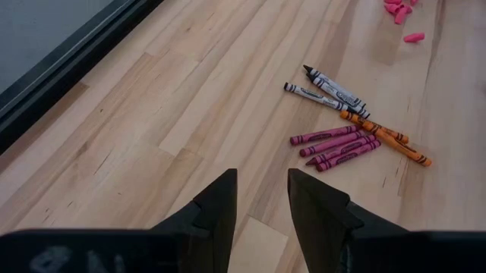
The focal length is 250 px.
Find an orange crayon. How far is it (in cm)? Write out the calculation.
Position in the image: (372, 127)
Edge pixels: (364, 122), (429, 165)
Span in the image = sqrt((429 - 364)**2 + (165 - 122)**2) = 78 px
Physical span ~ 8.4 cm
Distance from the camera = focal length * physical span / span in the image = 250 * 8.4 / 78 = 26.9 cm
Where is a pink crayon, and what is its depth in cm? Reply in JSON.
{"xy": [323, 135], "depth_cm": 27.7}
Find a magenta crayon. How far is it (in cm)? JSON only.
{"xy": [355, 152], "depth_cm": 27.0}
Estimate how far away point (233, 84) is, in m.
0.307
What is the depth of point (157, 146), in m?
0.264
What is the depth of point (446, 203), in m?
0.259
